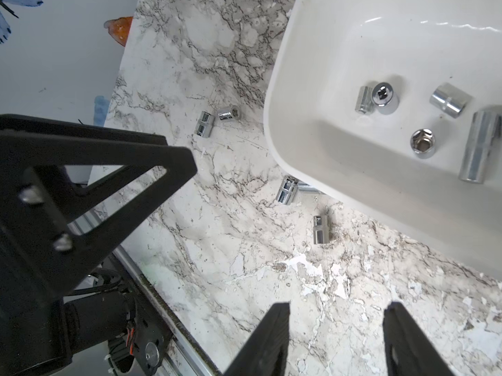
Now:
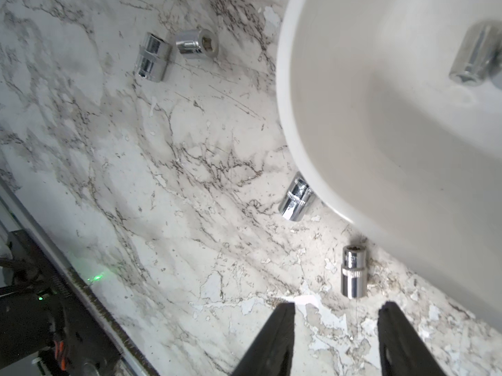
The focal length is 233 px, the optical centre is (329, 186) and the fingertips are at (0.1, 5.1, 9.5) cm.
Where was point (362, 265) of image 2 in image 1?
[324, 224]
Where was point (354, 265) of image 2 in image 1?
[319, 223]
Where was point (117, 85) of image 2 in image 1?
[182, 143]
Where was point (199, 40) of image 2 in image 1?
[230, 111]
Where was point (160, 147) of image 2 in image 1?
[206, 177]
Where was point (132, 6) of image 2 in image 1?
[193, 98]
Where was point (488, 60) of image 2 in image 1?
[370, 101]
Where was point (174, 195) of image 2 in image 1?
[214, 206]
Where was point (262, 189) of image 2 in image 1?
[267, 191]
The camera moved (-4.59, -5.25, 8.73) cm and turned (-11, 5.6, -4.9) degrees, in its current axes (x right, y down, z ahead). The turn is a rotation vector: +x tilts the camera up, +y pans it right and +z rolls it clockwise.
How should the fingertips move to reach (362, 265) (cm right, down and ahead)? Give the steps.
Match in image 1: (324, 224)
Lens distortion: small
With the camera's turn undone = (324, 224) rotated by (11, -5.6, 4.9) degrees = (300, 178)
Shift in y = 178 - 265 = -87 px
Pixels from centre = 178 - 186 = -8 px
Depth = (focal length * move down - pixels from centre * move ahead) / shift = (233 * (-5.25) - (-8) * 8.73) / (-87) = (-1223.25 - (-69.84)) / (-87) = -1153.41 / (-87) = 13.3 cm
Right of the camera ~ 1.9 cm
Down from the camera ~ 4.2 cm
From the fingertips = (right, down, depth) - fingertips = (1.9, 4.2, 13.3) - (0.1, 5.1, 9.5) = (1.8, -0.9, 3.8) cm
If I closed now, would that point be between the fingertips? no
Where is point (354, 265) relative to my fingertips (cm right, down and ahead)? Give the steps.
Match in image 1: (319, 223)
Lens distortion: small
With the camera's turn undone = (319, 223) rotated by (11, -5.6, 4.9) degrees = (295, 176)
Shift in y = 176 - 265 = -89 px
Pixels from centre = 176 - 186 = -10 px
Depth = (focal length * move down - pixels from centre * move ahead) / shift = (233 * (-5.25) - (-10) * 8.73) / (-89) = (-1223.25 - (-87.3)) / (-89) = -1135.95 / (-89) = 12.8 cm
Right of the camera ~ 1.4 cm
Down from the camera ~ 4.0 cm
From the fingertips = (right, down, depth) - fingertips = (1.4, 4.0, 12.8) - (0.1, 5.1, 9.5) = (1.3, -1.1, 3.3) cm
If I closed now, would that point be between the fingertips? no
